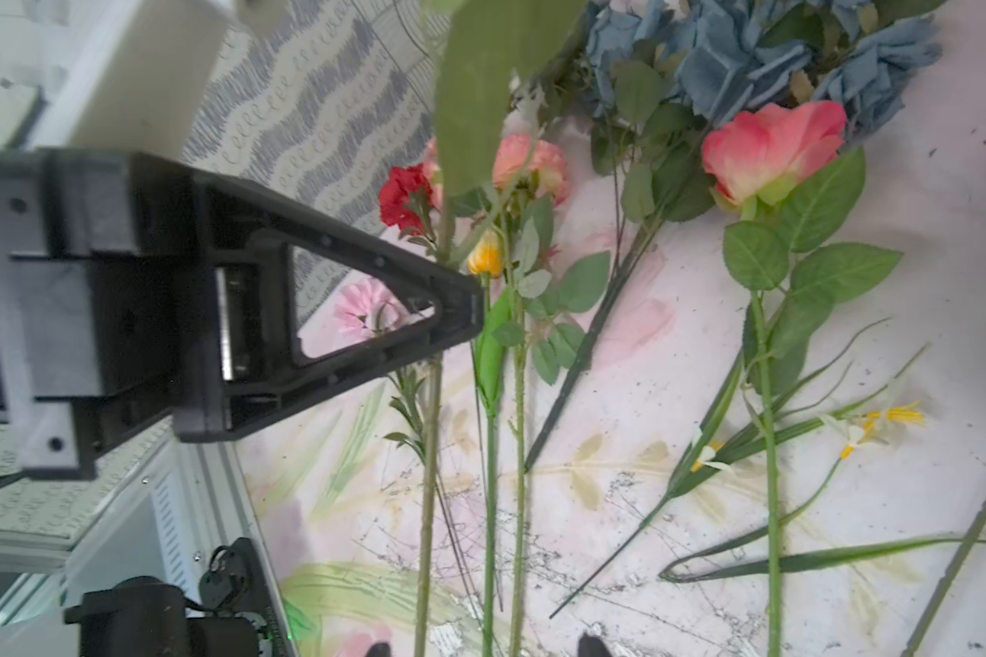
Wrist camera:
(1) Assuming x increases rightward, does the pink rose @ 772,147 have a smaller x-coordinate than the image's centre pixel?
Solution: no
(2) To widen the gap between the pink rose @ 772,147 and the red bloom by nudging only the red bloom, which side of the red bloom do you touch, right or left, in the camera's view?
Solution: right
